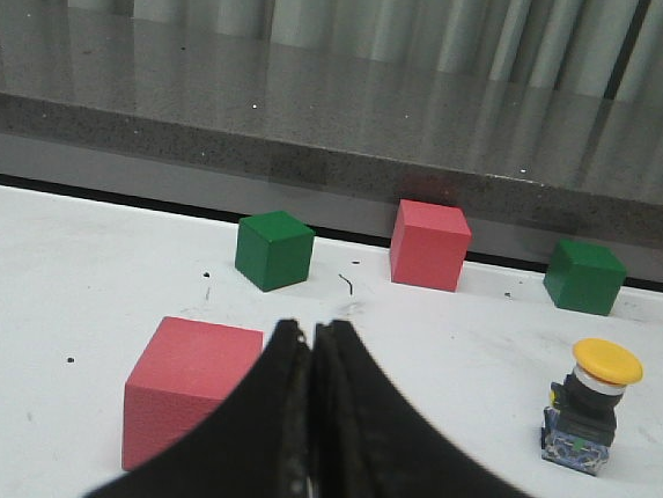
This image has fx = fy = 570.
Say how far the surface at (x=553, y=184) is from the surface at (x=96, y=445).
~45.3 centimeters
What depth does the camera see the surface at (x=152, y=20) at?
The surface at (x=152, y=20) sits about 111.5 centimeters away.
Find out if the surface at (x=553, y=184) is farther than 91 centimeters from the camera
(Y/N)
N
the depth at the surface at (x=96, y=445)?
It's about 31.6 centimeters away.
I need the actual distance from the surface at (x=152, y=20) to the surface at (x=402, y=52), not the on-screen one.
Somewhere around 50.2 centimeters.
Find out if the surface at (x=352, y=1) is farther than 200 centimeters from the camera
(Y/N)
N
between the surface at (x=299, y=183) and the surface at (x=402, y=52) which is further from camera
My answer is the surface at (x=402, y=52).
